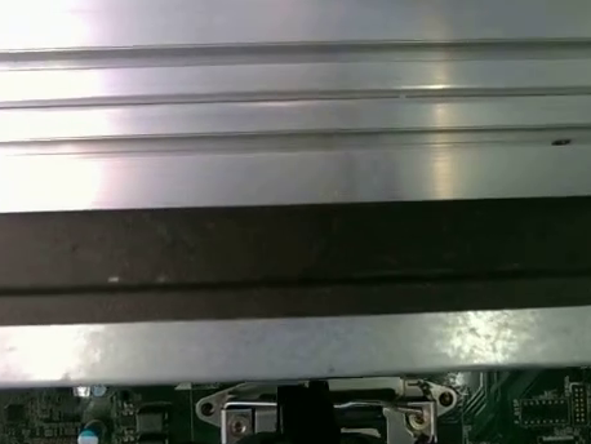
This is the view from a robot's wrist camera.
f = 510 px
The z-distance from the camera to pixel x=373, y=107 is two hundred forty-one millimetres.
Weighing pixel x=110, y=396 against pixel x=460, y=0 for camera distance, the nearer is pixel x=110, y=396.
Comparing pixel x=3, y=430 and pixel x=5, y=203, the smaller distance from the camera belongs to pixel x=3, y=430.
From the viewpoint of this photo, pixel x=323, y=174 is two hundred forty-two millimetres away.
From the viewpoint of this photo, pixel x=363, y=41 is two hundred thirty-one millimetres away.
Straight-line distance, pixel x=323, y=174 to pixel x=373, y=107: thirty-nine millimetres.
